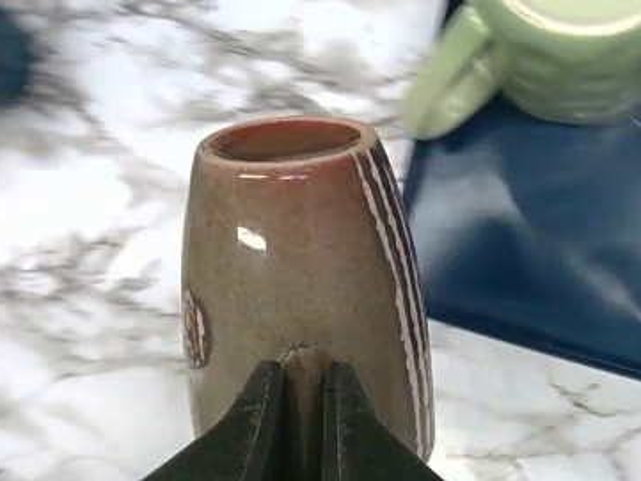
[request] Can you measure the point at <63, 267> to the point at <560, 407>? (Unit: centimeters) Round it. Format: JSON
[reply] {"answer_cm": 27}
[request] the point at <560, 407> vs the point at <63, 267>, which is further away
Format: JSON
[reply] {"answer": "point at <63, 267>"}
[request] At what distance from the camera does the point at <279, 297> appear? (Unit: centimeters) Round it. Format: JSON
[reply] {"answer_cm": 15}
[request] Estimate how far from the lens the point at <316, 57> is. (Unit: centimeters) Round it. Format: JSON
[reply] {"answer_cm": 34}
